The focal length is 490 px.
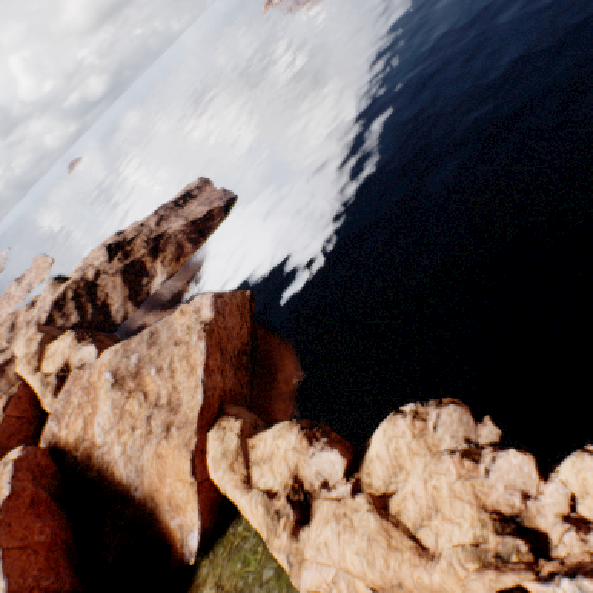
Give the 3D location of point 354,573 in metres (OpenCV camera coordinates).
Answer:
(3.03, 14.37, 27.96)

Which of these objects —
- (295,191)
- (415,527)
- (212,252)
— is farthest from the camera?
(212,252)

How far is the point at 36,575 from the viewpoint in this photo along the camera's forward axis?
124 feet

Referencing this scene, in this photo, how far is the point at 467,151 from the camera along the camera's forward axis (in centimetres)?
4765

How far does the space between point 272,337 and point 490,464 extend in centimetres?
2789

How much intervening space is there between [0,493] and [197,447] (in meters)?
21.6

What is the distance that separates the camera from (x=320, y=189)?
63.6 m

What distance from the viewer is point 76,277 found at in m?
79.8

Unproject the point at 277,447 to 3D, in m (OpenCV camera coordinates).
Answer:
(-1.37, 10.37, 36.24)

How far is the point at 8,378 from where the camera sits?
7997 cm

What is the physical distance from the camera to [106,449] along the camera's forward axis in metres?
50.9

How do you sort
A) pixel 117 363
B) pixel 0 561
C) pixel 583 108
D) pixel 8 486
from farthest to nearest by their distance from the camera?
1. pixel 117 363
2. pixel 8 486
3. pixel 583 108
4. pixel 0 561

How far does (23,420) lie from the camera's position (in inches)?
2607

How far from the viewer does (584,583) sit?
59.8 ft

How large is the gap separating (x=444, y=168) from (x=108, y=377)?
3990 centimetres

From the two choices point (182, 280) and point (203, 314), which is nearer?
point (203, 314)

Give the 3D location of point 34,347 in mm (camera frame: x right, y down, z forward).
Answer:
(-37670, 6917, 72294)

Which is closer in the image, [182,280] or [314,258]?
[314,258]

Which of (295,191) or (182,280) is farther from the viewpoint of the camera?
(182,280)

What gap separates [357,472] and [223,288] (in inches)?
1421

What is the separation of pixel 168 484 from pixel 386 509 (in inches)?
767

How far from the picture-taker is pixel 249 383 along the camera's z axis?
48.2m

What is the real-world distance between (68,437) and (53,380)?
12.4 meters
